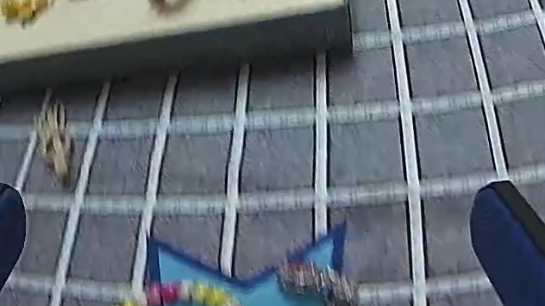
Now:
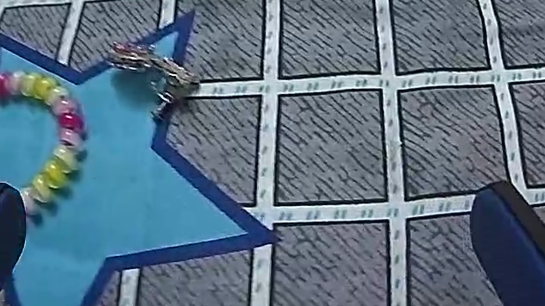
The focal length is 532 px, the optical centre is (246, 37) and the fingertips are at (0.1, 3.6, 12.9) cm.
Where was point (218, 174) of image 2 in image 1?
out of view
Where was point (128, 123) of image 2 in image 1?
out of view
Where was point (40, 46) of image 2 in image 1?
[200, 254]
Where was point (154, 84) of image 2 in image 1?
[319, 295]
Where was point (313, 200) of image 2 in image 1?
out of view
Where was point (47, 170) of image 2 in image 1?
out of view
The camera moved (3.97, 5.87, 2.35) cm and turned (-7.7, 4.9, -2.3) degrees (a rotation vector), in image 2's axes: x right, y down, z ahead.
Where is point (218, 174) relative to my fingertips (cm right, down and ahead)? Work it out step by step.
Same point in image 1: out of view, so can't triangulate
Depth ≈ 16.2 cm
Right of the camera = (x − centre x) × depth ÷ focal length = (218 − 246) × 16.2 ÷ 532 = -0.9 cm
Down from the camera = (y − centre y) × depth ÷ focal length = (174 − 37) × 16.2 ÷ 532 = 4.2 cm
From the fingertips = (right, down, depth) − fingertips = (-0.9, 4.2, 16.2) − (0.1, 3.6, 12.9) = (-1.0, 0.6, 3.3) cm
Would the fingertips close on that exact spot? no
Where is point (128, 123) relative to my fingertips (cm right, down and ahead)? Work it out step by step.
Same point in image 1: out of view, so can't triangulate
Depth ≈ 17.6 cm
Right of the camera = (x − centre x) × depth ÷ focal length = (128 − 246) × 17.6 ÷ 532 = -3.9 cm
Down from the camera = (y − centre y) × depth ÷ focal length = (123 − 37) × 17.6 ÷ 532 = 2.8 cm
From the fingertips = (right, down, depth) − fingertips = (-3.9, 2.8, 17.6) − (0.1, 3.6, 12.9) = (-4.0, -0.8, 4.7) cm
Would the fingertips close on that exact spot? no
